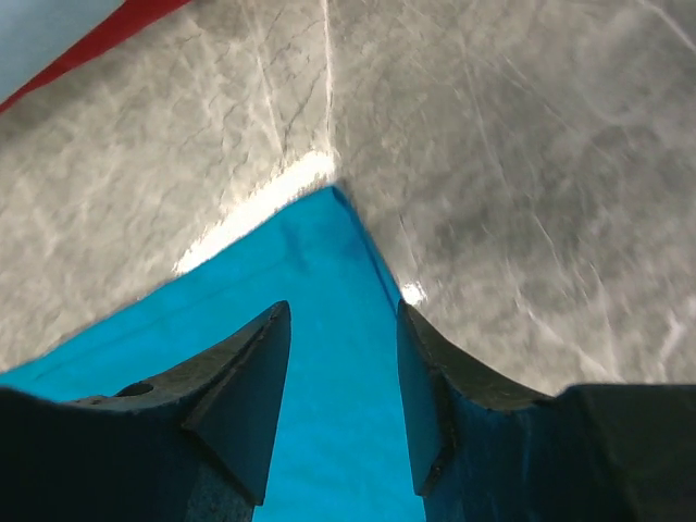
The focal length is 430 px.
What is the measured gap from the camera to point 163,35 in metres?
0.159

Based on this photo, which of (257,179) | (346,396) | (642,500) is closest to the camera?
(642,500)

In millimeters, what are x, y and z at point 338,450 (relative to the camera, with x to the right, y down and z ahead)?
(-9, 96, 213)

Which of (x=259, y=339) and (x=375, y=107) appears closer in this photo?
(x=259, y=339)

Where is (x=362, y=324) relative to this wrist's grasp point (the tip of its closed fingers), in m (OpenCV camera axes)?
(0.008, 0.010, 0.037)

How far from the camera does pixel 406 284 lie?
175 millimetres

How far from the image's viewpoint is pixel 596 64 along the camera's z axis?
135 millimetres

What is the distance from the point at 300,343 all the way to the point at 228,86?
0.112 m

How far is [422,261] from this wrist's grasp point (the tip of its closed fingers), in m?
0.042

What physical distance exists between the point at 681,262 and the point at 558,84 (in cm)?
7.8

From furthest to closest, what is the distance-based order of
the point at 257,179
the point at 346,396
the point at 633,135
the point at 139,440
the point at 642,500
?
the point at 346,396 > the point at 257,179 > the point at 633,135 > the point at 139,440 > the point at 642,500

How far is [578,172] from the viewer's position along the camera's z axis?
147mm

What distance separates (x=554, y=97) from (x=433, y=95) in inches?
1.56

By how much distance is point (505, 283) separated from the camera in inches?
6.55

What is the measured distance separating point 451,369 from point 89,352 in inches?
8.42

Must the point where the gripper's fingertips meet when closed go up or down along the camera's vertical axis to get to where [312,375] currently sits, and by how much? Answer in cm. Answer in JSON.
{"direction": "down", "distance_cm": 3.6}

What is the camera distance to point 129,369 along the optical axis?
0.223m

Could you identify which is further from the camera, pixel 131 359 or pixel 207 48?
pixel 131 359

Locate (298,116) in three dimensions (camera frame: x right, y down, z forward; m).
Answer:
(-0.022, -0.053, 0.160)

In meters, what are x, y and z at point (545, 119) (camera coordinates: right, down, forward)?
(0.064, -0.047, 0.143)

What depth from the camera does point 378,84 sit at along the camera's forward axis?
150mm

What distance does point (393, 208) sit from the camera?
0.165 metres

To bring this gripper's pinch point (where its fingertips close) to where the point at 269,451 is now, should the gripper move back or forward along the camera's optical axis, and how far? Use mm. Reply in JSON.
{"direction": "back", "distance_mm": 33}

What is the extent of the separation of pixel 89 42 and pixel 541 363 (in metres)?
0.207

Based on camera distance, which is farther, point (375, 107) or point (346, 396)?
point (346, 396)

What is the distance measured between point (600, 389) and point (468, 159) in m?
0.129

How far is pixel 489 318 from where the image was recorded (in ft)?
0.567
